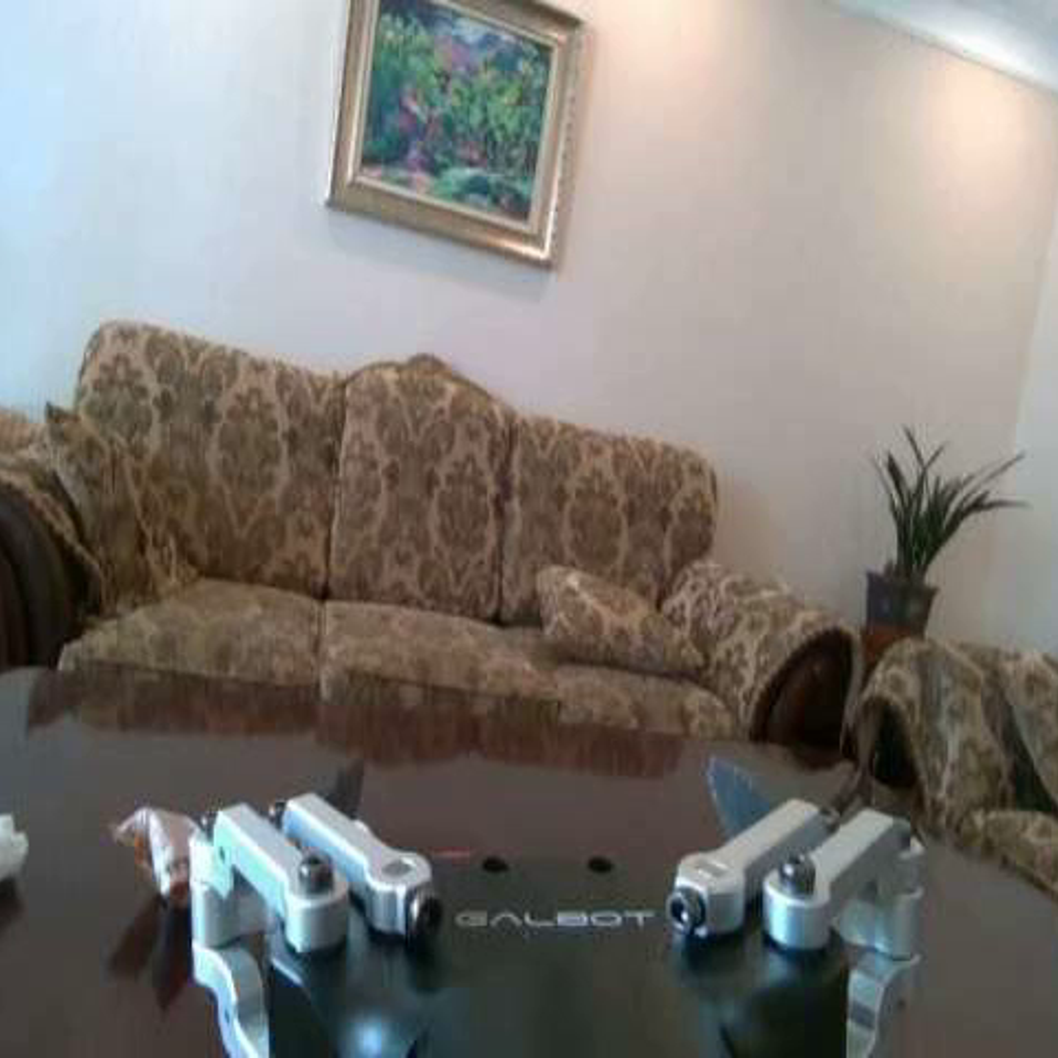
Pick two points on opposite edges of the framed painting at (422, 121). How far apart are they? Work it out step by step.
Physical span ≈ 78.8 cm
Opposite edges: (339, 113), (573, 138)
Span in pixels = √((573 - 339)² + (138 - 113)²) = 235 px
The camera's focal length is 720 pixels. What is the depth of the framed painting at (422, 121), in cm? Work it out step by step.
Distance from the camera = focal length × physical span / span in pixels = 720 × 78.8 / 235 = 241.4 cm
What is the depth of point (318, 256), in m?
2.35
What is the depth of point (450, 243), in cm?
245.1
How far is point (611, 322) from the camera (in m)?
2.60
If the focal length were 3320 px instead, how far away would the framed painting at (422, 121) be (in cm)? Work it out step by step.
Distance from the camera = focal length × physical span / span in pixels = 3320 × 78.8 / 235 = 1113.3 cm
